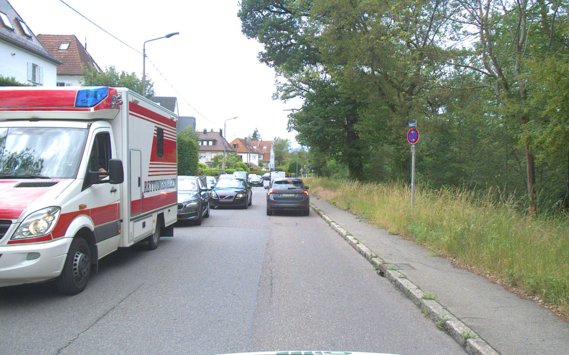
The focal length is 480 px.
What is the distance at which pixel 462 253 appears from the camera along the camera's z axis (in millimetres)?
8333

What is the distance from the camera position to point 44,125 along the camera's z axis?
676 centimetres

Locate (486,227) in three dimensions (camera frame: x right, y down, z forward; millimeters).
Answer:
(3151, 800, 7657)

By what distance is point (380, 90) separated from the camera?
1027 inches

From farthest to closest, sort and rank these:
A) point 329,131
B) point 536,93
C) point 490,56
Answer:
1. point 329,131
2. point 490,56
3. point 536,93

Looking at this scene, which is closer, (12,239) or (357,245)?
(12,239)

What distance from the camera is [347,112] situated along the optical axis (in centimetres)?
3383

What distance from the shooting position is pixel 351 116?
35848 mm

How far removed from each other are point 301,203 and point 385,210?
418cm

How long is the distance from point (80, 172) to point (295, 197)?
12130 mm

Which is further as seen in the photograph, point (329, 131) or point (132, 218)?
point (329, 131)

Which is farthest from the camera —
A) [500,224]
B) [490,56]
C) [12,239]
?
[490,56]

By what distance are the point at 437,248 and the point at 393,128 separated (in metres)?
15.9

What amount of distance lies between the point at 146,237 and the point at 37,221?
10.7ft

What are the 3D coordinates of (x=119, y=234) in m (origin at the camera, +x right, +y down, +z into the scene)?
(-2.62, 0.89, 7.42)

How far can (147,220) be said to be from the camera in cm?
863

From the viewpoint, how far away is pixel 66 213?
18.8 ft

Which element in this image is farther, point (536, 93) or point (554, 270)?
point (536, 93)

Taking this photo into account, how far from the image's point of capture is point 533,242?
7.21m

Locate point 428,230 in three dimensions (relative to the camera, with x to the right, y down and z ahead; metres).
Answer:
(3.11, 1.19, 10.66)

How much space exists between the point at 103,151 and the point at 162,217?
2925 millimetres

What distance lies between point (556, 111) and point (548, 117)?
1011mm

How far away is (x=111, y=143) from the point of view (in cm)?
731
